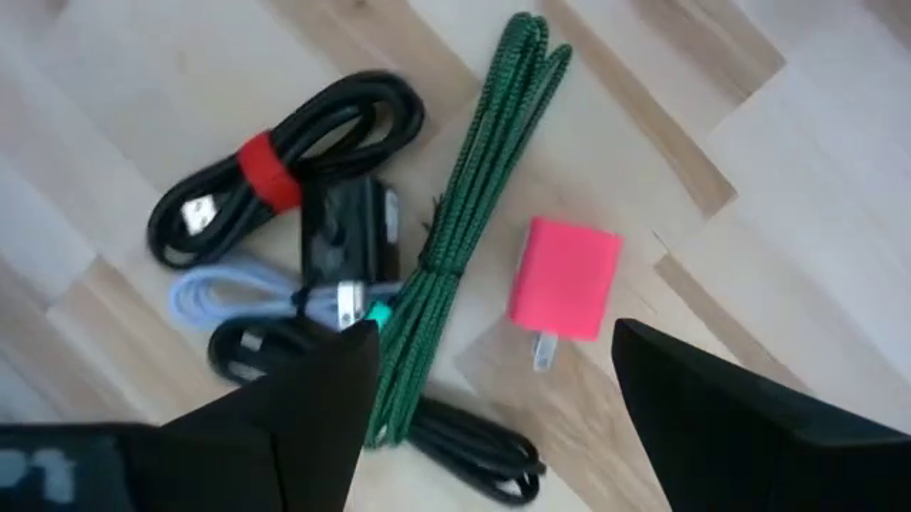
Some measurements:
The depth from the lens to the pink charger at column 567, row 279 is six inches.
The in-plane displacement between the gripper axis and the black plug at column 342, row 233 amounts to two inches to the left and zero inches up.
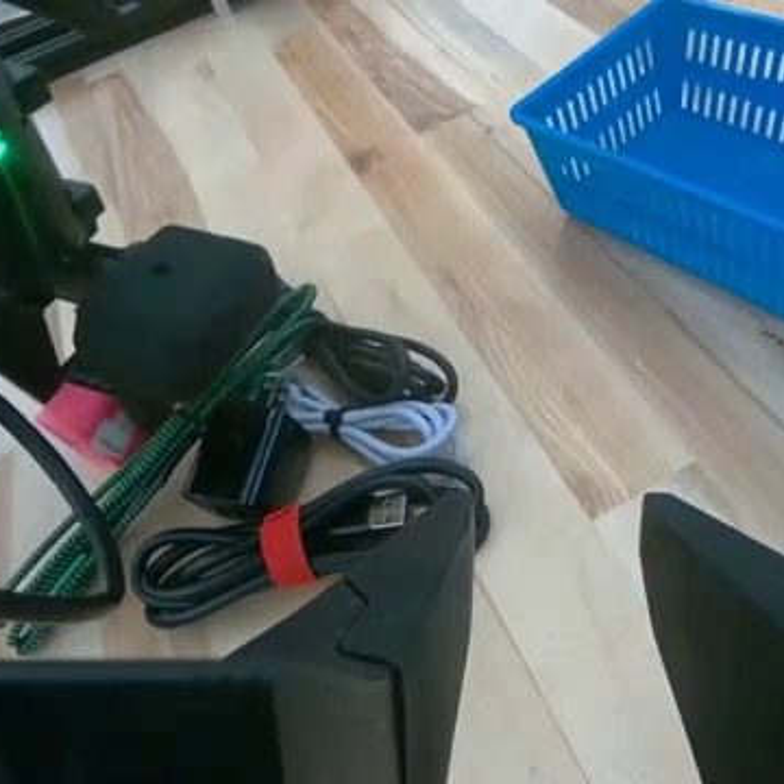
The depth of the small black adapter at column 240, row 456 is ten inches.
